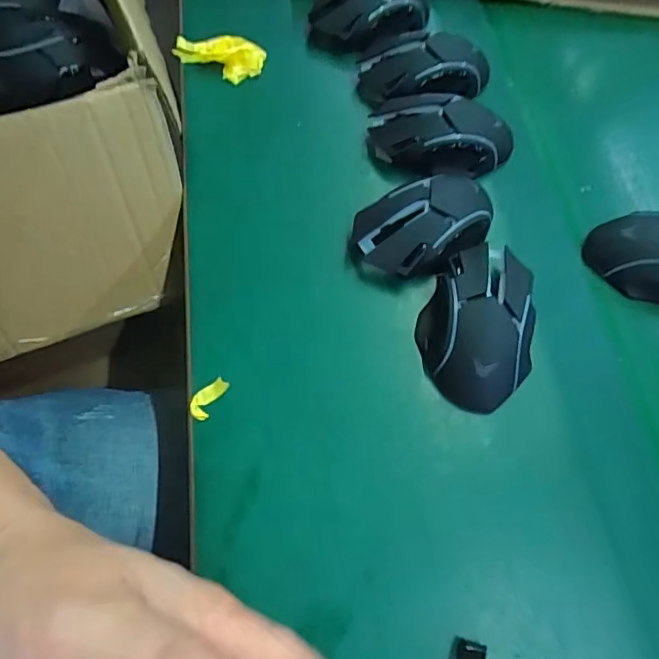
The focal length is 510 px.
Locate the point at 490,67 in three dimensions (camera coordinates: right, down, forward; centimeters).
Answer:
(14.5, -23.6, 46.2)

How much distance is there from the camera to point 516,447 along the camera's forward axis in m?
0.338

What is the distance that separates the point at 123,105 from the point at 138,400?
23.1 cm

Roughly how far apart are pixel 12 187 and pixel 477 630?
0.393 m

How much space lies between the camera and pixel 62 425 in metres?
0.404

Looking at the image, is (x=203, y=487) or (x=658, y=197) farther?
(x=658, y=197)

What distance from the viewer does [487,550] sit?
1.013 ft

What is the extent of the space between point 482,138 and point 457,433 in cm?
23.2

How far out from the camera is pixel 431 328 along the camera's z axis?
359 millimetres

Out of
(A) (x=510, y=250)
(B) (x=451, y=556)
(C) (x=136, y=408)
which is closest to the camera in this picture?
(B) (x=451, y=556)

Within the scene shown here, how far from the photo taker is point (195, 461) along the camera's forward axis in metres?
0.318

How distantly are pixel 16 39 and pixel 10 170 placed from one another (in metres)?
0.194

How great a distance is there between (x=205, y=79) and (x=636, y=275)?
0.394 metres

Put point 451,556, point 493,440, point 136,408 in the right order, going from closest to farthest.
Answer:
point 451,556, point 493,440, point 136,408

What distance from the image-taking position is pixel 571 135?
18.26 inches

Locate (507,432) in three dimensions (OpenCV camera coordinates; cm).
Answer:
(11.8, 6.8, 34.1)

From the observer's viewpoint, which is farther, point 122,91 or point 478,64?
point 478,64

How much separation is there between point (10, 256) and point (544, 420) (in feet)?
1.278

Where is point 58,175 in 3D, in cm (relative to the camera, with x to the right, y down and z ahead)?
(-17.8, -10.1, 33.7)

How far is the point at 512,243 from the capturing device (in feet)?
1.257

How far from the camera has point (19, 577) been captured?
168mm

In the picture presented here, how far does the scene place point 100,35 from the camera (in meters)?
0.466

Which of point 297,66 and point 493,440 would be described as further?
point 297,66
